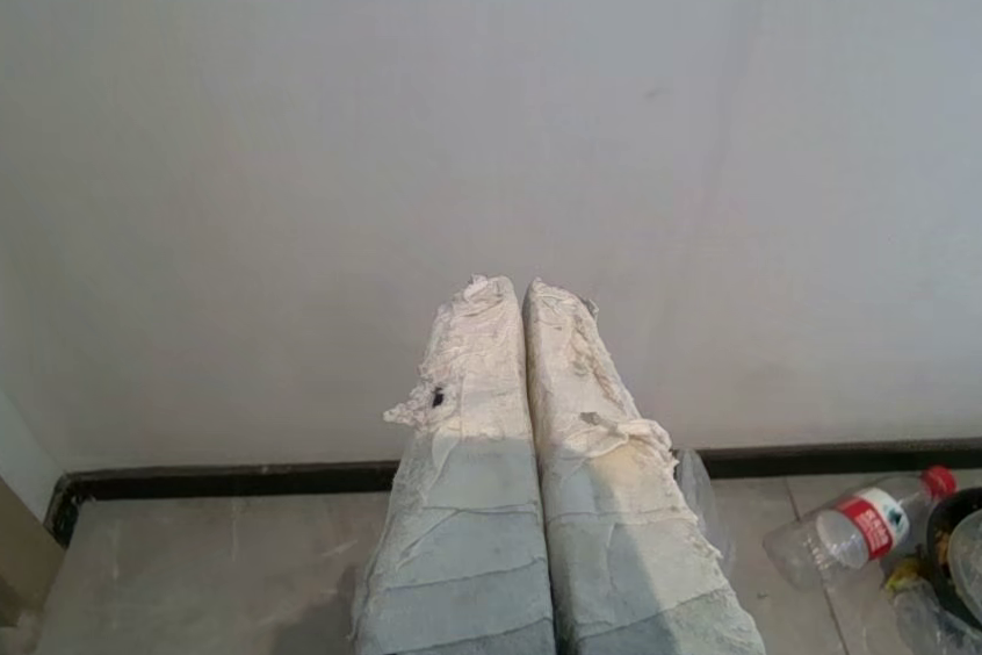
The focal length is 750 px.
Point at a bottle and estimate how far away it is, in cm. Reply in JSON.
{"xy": [845, 535], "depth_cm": 75.8}
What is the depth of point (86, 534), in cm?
81.8
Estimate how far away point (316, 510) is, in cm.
83.0
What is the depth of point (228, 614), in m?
0.75
